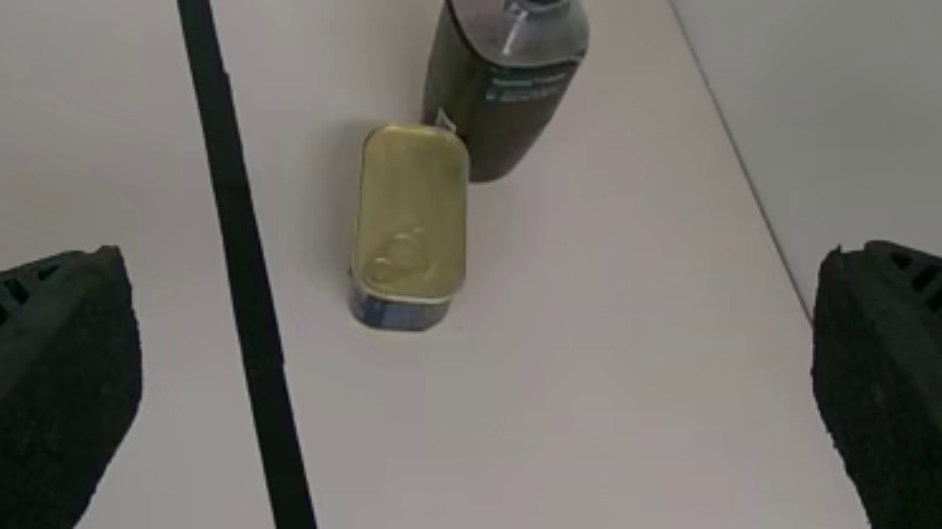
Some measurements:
Query: Give me a length estimate for the can. Round it. Use a full sentence.
Result: The longest side of the can is approximately 0.11 metres.
Query: Is the width of the can above 0.027 metres?
Result: Yes.
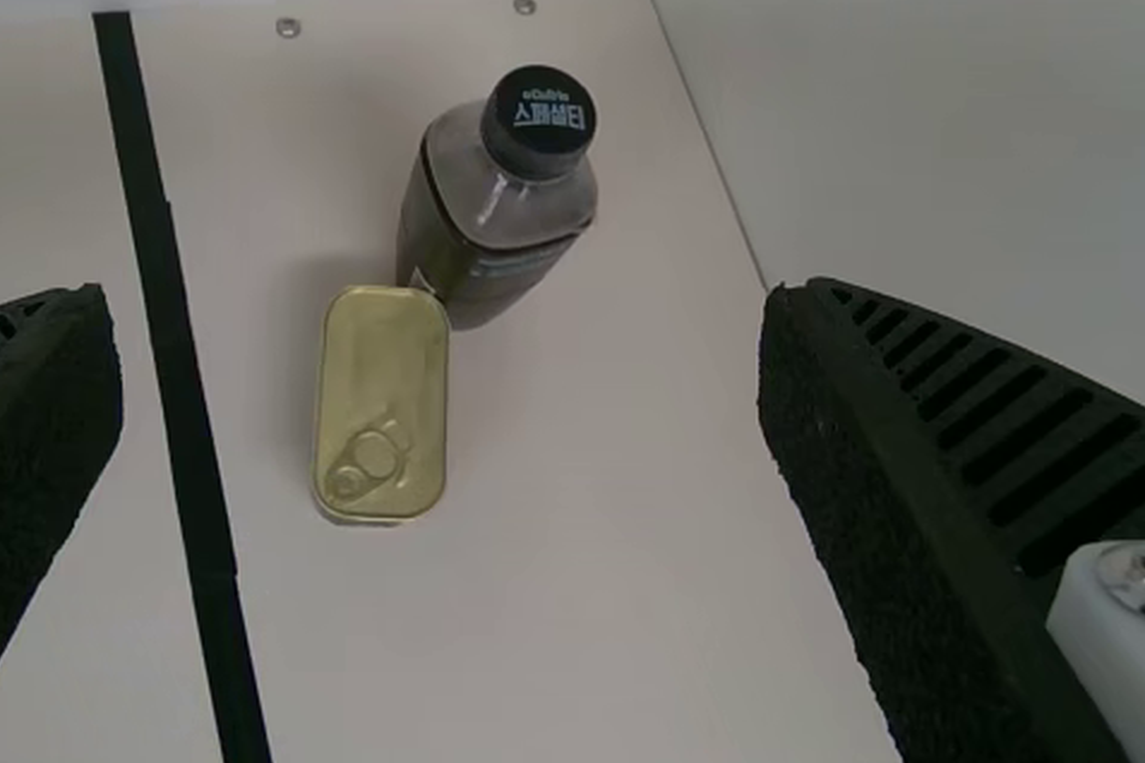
Query: Is the width of the bottle above 0.05 metres?
Result: Yes.
